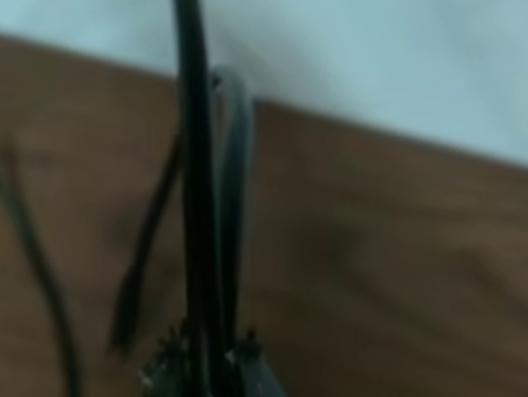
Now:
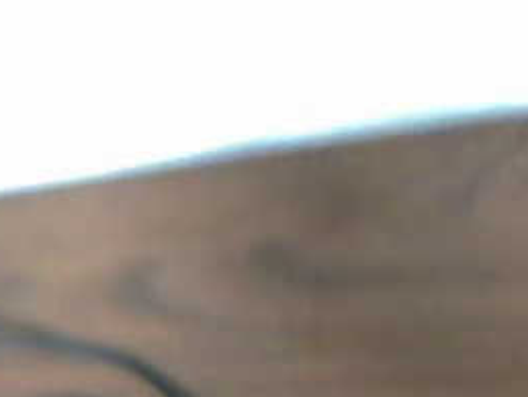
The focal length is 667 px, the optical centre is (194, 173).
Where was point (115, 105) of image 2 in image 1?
[387, 42]
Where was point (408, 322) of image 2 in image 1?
out of view
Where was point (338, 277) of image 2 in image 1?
out of view
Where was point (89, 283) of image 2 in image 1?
[275, 222]
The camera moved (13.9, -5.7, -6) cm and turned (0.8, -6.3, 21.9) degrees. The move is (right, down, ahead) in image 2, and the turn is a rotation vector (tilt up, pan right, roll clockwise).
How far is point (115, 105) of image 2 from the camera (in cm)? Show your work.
In image 1: (387, 42)
Lens distortion: small
Without the rotation = (387, 42) rotated by (-0.8, 6.3, -21.9) degrees = (403, -31)
Shift in x = 403 - 115 = 288 px
Pixels from centre = 403 - 194 = 209 px
Depth = (focal length * move right - pixels from centre * move ahead) / shift = (667 * 13.9 - 209 * (-6)) / 288 = (9271.3 - (-1254)) / 288 = 10525.3 / 288 = 36.5 cm
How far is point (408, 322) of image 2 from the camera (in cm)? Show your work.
In image 1: out of view, so can't triangulate
Depth by eye: about 34.7 cm
